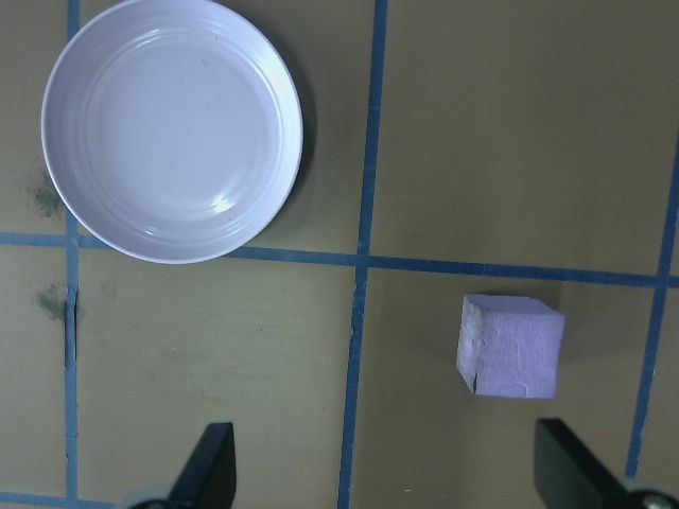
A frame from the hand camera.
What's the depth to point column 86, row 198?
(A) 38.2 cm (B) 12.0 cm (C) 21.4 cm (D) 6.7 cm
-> A
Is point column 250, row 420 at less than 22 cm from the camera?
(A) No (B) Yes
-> A
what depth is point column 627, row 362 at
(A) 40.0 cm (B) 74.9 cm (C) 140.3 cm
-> A
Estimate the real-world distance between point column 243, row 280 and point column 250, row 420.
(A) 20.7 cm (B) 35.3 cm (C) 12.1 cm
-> C
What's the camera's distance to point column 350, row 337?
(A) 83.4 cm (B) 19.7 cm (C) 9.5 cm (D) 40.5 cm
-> D
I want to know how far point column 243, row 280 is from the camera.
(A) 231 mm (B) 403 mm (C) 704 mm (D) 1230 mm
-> B
